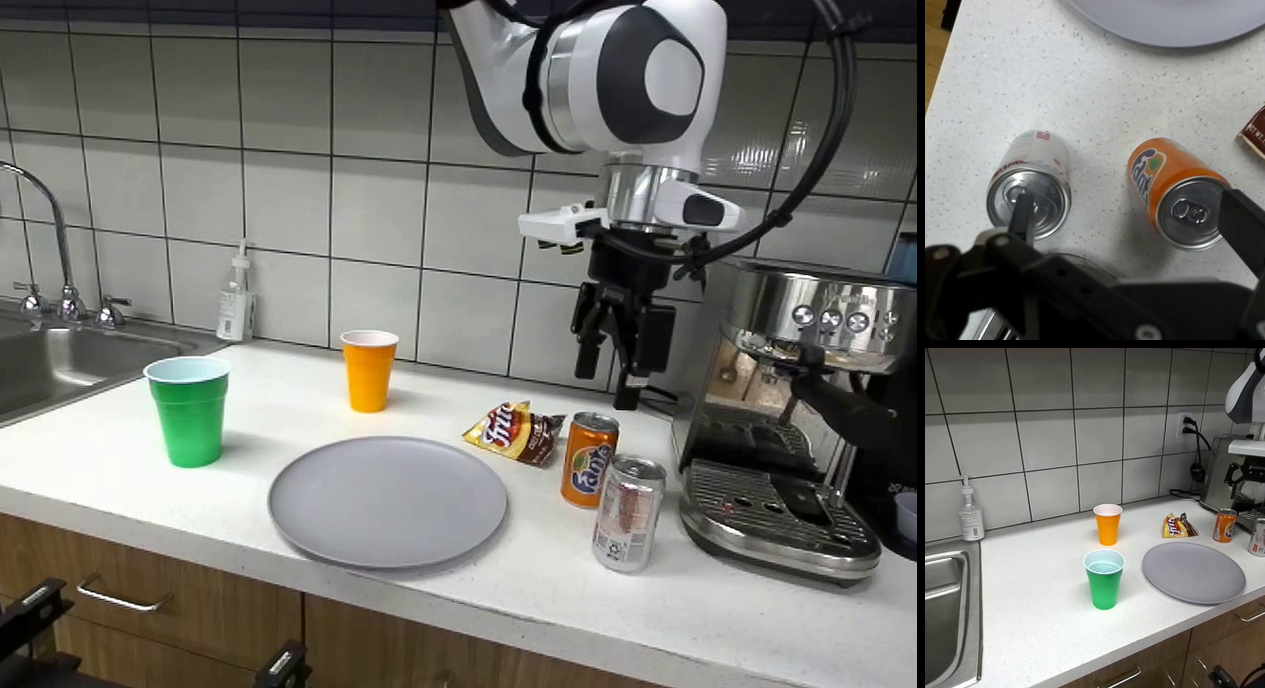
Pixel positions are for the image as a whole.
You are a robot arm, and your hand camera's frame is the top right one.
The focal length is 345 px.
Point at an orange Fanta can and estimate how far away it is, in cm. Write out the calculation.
Pixel: (1173, 167)
Endpoints: (1153, 228), (1201, 161)
Apparent span = √((1201 - 1153)² + (228 - 161)²) = 82 px
True span ≈ 5.7 cm
Distance from the camera = focal length · true span / apparent span = 345 · 5.7 / 82 = 24.0 cm
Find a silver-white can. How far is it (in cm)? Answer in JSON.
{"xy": [1035, 151], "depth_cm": 24.2}
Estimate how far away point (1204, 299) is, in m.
0.09
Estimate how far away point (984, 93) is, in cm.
30.4
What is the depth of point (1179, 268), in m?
0.36
